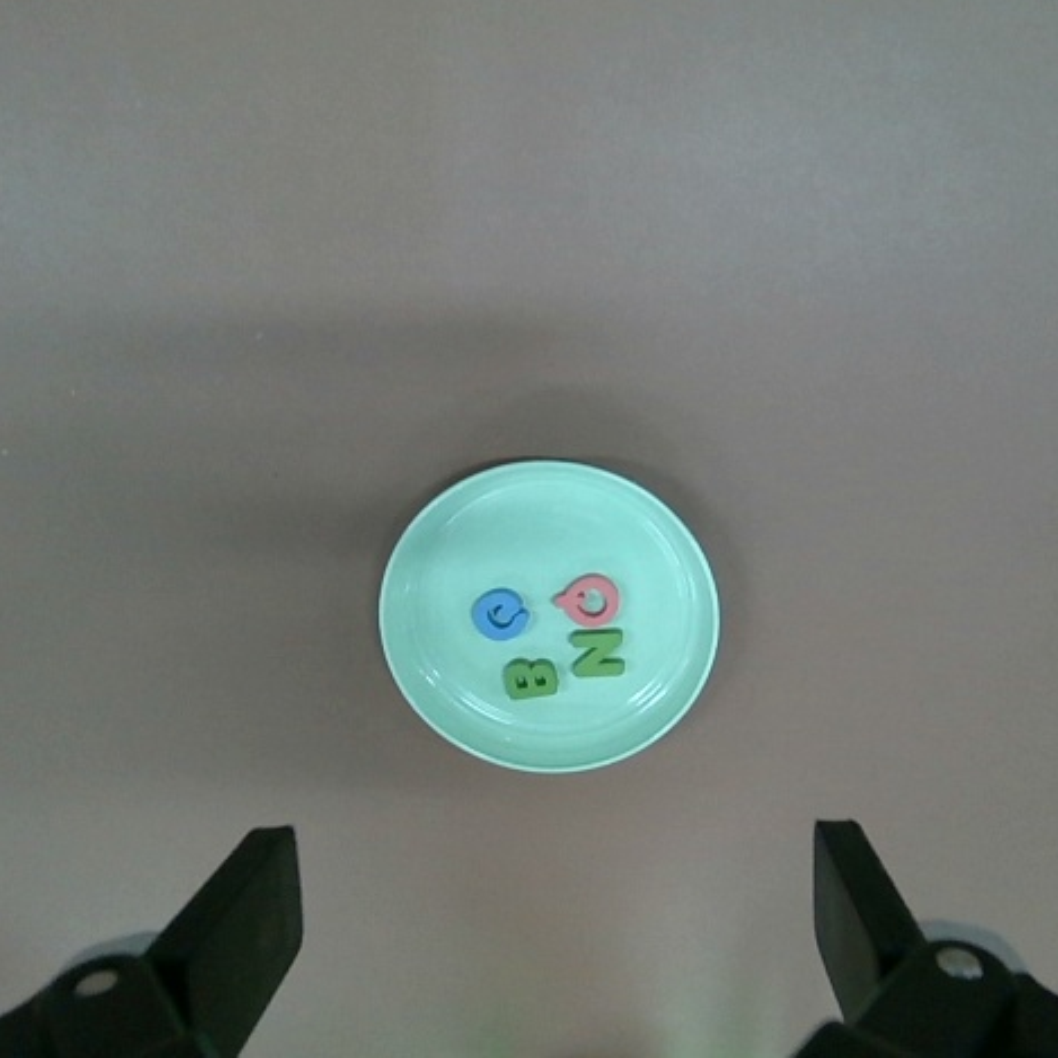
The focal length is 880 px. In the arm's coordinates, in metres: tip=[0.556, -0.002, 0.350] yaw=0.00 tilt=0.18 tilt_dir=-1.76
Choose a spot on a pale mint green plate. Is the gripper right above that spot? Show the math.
Pale mint green plate: pixel (535, 526)
Going straight down, the gripper lands at: (608, 446)
Gap right in the picture ≈ -0.044 m
Gap up in the picture ≈ -0.047 m
Picture right, in the arm's axes = (cos(yaw), sin(yaw)) = (cos(0.00), sin(0.00)) = (1.000, 0.000)
Picture up, in the arm's axes = (-sin(yaw), cos(yaw)) = (0.000, 1.000)
Move = gap right × picture right + gap up × picture up = -0.044 × (1.000, 0.000) + (-0.047) × (0.000, 1.000) = (-0.044, -0.047) m
New position = tip + move = (0.556, -0.002) + (-0.044, -0.047) = (0.512, -0.049) m
Distance to move = √((-0.044)² + (-0.047)²) = 0.064 m
Lined up (within 0.02 m)? 0.064 ≥ 0.02, so no
